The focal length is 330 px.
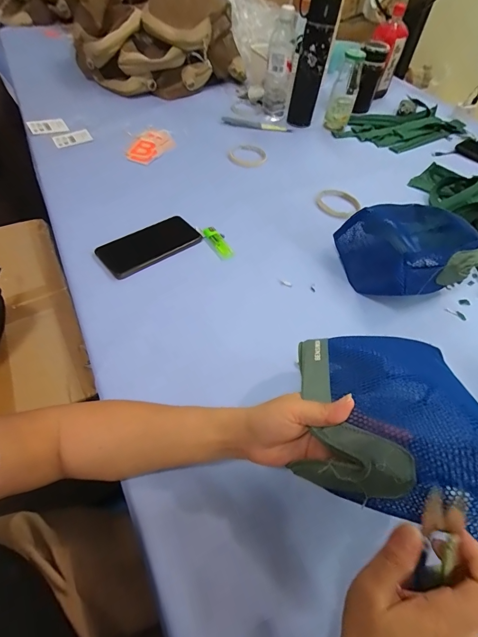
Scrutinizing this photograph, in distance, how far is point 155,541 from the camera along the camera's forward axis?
315 millimetres

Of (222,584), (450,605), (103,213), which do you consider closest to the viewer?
(450,605)

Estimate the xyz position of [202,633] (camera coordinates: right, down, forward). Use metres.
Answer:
(-0.031, 0.268, 0.278)

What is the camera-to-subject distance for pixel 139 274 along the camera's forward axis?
53.1cm

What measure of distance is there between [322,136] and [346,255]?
0.475m

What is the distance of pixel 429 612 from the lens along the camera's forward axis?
206mm

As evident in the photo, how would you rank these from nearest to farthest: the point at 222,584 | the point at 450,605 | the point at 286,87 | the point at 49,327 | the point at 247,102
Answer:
the point at 450,605 < the point at 222,584 < the point at 49,327 < the point at 286,87 < the point at 247,102

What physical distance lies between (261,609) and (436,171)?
90.7 centimetres

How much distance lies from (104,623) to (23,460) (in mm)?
237

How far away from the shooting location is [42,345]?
48.2 cm

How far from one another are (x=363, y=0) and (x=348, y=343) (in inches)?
84.15

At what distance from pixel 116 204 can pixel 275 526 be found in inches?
28.54

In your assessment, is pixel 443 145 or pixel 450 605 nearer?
pixel 450 605

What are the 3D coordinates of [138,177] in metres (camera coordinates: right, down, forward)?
(-0.229, -0.318, 0.758)

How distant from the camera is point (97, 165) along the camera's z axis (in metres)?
0.758

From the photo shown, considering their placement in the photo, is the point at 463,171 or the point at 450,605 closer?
the point at 450,605

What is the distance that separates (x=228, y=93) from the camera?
3.310 ft

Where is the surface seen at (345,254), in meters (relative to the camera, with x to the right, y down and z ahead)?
(0.185, -0.112, 0.592)

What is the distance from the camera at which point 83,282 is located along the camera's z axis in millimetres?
536

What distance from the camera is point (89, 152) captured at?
763 millimetres

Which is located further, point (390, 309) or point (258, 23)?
point (258, 23)

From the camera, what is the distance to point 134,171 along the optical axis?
2.490ft

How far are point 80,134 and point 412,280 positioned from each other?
30.33 inches
